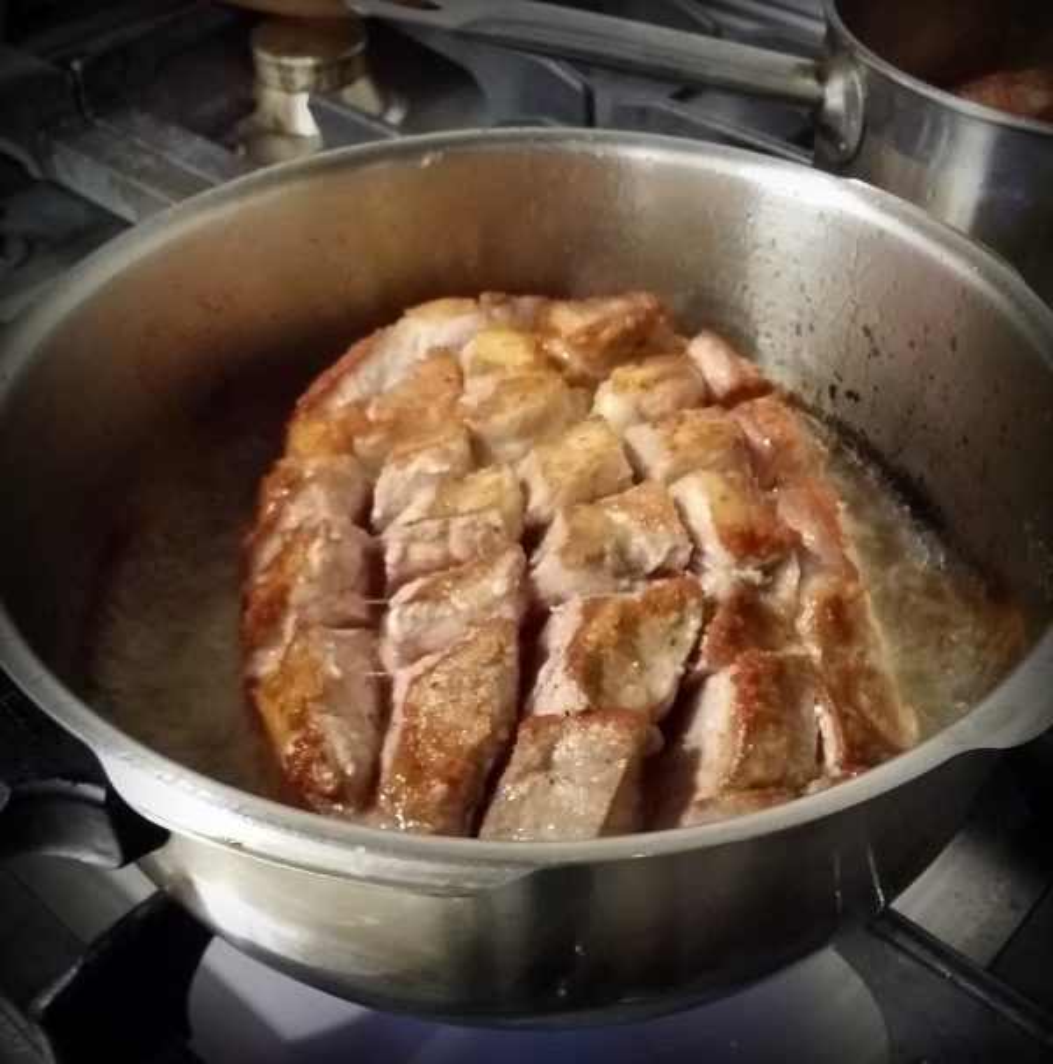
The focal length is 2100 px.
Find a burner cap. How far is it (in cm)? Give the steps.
Location: (309, 53)
Opposite edges: (253, 57), (364, 51)
Size in the image = sqrt((364 - 253)^2 + (57 - 51)^2) = 111 px
Physical size: about 4.2 cm
Depth = focal length * physical size / size in the image = 2100 * 4.2 / 111 = 79.5 cm
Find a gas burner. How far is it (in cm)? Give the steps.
Location: (308, 81)
Opposite edges: (246, 153), (364, 23)
Size in the image = sqrt((364 - 246)^2 + (153 - 23)^2) = 176 px
Physical size: about 6.7 cm
Depth = focal length * physical size / size in the image = 2100 * 6.7 / 176 = 79.9 cm
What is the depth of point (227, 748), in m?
0.59
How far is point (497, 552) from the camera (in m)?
0.60
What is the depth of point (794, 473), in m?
0.64
